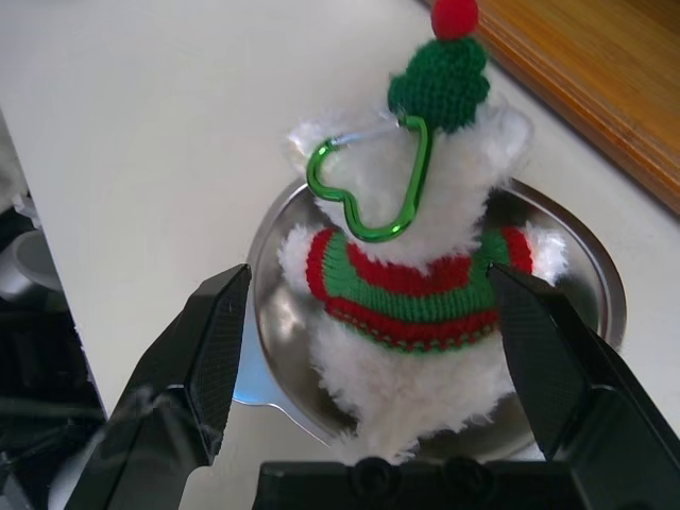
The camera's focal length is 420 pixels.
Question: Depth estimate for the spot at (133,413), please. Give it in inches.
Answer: Estimated at 2.5in.

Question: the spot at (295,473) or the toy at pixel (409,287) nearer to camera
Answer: I'd say the spot at (295,473).

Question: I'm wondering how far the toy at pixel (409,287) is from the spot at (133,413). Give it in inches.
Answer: About 4.4in.

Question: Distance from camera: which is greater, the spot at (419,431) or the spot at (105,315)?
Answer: It would be the spot at (105,315).

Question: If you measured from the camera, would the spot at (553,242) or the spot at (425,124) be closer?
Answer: The spot at (425,124), I think.

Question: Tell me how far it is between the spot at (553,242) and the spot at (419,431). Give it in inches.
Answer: Somewhere around 3.4in.

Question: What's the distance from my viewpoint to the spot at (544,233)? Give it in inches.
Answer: Roughly 6.3in.

